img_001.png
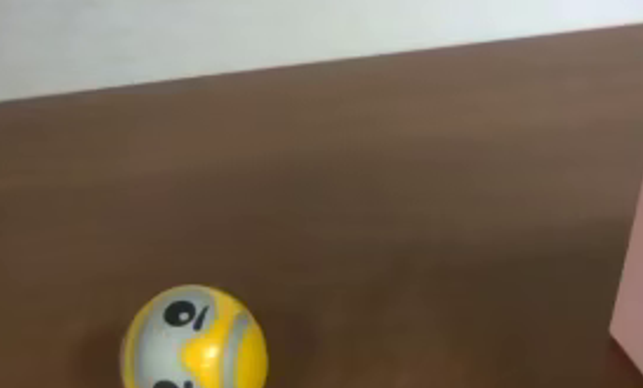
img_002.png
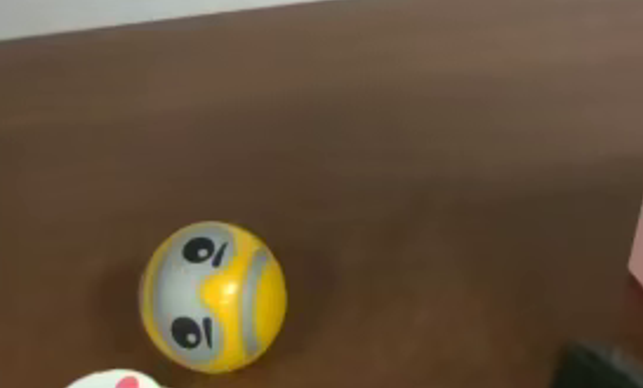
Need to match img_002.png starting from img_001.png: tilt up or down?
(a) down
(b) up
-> a
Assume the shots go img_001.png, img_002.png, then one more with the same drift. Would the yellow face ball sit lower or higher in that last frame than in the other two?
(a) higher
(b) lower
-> a
